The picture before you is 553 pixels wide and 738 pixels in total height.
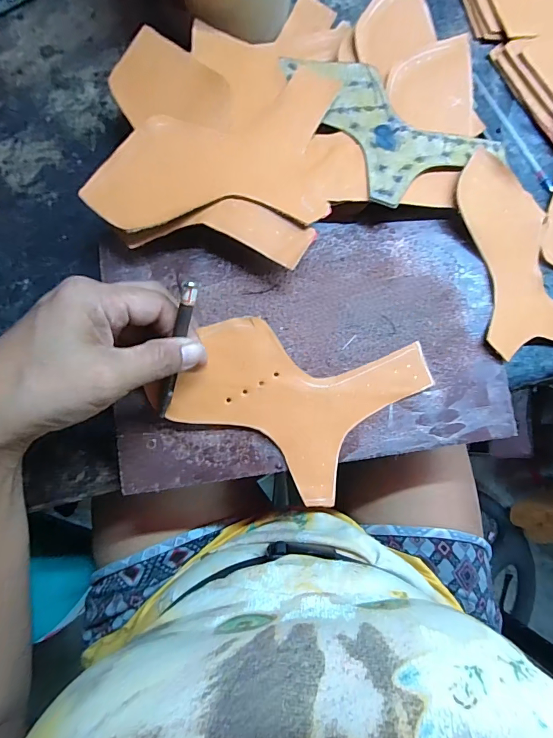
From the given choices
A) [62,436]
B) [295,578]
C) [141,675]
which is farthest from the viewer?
[62,436]

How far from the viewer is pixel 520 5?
359 mm

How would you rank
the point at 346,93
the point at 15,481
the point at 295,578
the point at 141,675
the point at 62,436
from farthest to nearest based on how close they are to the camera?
the point at 346,93
the point at 62,436
the point at 295,578
the point at 15,481
the point at 141,675

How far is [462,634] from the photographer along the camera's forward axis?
17.3 centimetres

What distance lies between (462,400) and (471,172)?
0.168m

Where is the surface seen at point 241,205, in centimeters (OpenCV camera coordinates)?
(-2.2, -10.7, 27.9)

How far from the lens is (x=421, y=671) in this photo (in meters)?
0.154

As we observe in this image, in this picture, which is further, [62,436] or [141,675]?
[62,436]

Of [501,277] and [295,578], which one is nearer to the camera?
[295,578]

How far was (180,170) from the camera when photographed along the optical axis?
28.1 centimetres

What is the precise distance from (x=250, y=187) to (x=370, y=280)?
0.346ft

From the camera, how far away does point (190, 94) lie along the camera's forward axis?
29.9 centimetres

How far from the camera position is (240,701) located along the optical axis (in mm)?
153

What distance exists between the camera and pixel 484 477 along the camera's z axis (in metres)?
1.014

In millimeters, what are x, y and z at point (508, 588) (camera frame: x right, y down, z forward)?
(627, 596, 997)

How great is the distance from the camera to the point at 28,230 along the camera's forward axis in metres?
0.322

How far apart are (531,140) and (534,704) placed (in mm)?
411

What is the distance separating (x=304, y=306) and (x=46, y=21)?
319 millimetres

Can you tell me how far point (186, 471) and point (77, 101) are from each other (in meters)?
0.307

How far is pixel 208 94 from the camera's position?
0.984 ft

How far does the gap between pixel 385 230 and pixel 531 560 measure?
109.6 cm

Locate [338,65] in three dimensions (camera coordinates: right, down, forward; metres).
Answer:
(0.050, -0.232, 0.327)
